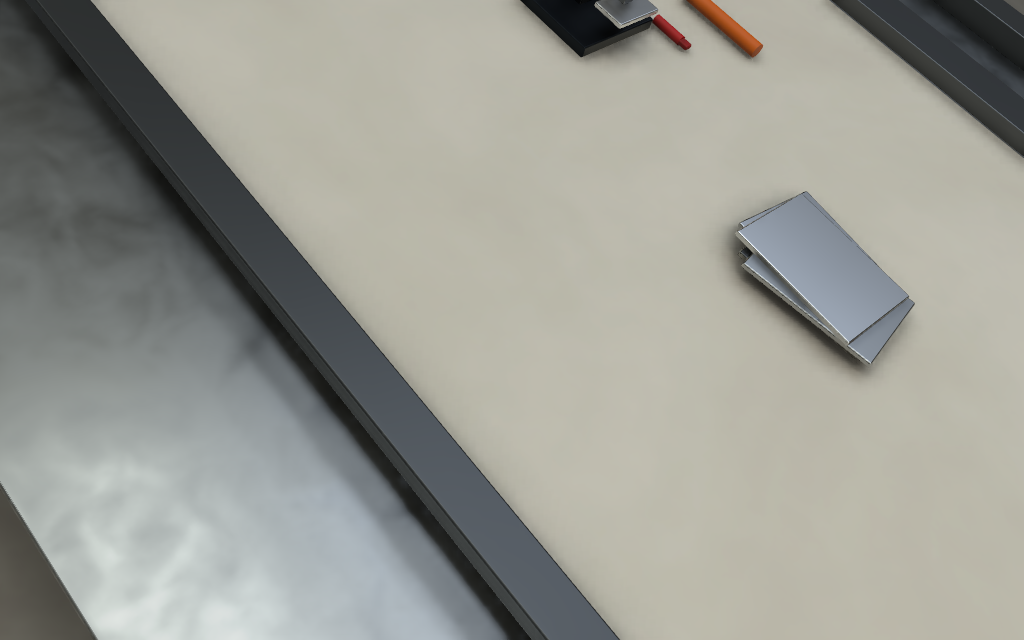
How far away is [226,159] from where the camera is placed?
0.74m

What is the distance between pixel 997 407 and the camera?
0.79 m

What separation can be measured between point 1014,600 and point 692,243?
0.39 m

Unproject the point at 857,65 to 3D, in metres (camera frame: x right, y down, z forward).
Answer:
(0.405, -0.298, 1.038)

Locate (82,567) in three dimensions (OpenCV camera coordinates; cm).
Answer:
(-28.0, 16.1, 57.7)

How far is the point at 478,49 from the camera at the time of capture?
2.931ft

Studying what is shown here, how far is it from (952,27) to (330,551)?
109.3 cm

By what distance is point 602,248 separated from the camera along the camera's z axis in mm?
786

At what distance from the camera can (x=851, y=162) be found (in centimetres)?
93.6

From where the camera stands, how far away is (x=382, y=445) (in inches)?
24.54

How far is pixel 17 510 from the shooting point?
23.12 inches

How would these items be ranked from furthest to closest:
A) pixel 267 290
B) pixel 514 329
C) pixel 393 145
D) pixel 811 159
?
pixel 811 159 > pixel 393 145 > pixel 514 329 > pixel 267 290

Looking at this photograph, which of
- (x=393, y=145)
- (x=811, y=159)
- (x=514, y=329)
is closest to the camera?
(x=514, y=329)

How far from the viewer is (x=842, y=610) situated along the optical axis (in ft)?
2.12

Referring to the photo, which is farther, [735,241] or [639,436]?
[735,241]

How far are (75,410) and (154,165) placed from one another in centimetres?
23.9

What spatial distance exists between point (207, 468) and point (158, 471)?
0.107 feet

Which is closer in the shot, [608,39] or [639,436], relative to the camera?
[639,436]

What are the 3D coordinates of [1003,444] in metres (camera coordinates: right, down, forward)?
(0.428, 0.108, 0.771)

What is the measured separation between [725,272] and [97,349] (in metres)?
0.53

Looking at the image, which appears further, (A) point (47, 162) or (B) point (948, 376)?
(B) point (948, 376)

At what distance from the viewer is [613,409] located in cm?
69.6

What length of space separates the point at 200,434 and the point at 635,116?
518 mm
